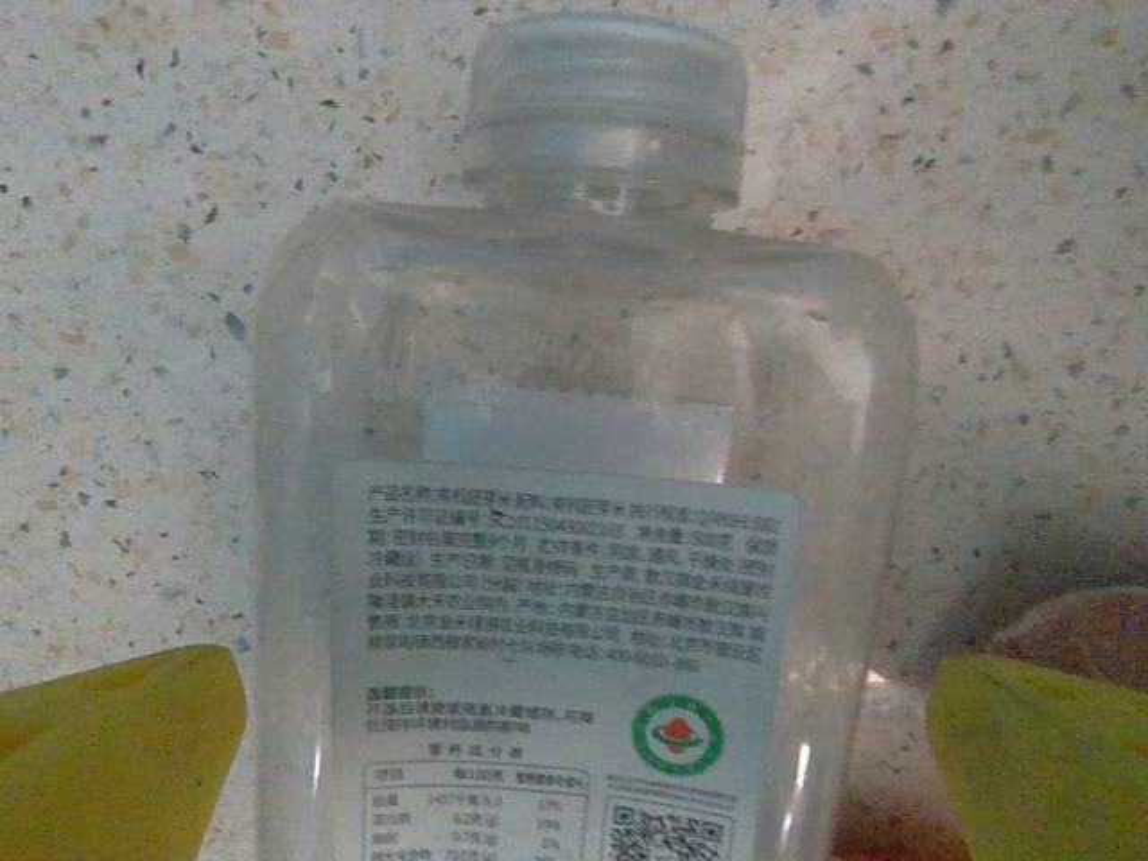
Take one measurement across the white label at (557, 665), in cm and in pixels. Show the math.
Actual span ≈ 6.0 cm
Edge pixels: (334, 660), (777, 670)
Apparent span = √((777 − 334)² + (670 − 660)²) = 443 px
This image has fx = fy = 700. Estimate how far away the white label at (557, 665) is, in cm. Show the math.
Depth = focal length × actual span ÷ apparent span = 700 × 6.0 ÷ 443 = 9.5 cm
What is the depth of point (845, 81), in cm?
12.5
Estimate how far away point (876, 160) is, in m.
0.13
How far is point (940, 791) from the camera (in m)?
0.15
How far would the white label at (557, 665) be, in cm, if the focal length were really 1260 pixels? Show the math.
Depth = focal length × actual span ÷ apparent span = 1260 × 6.0 ÷ 443 = 17.1 cm
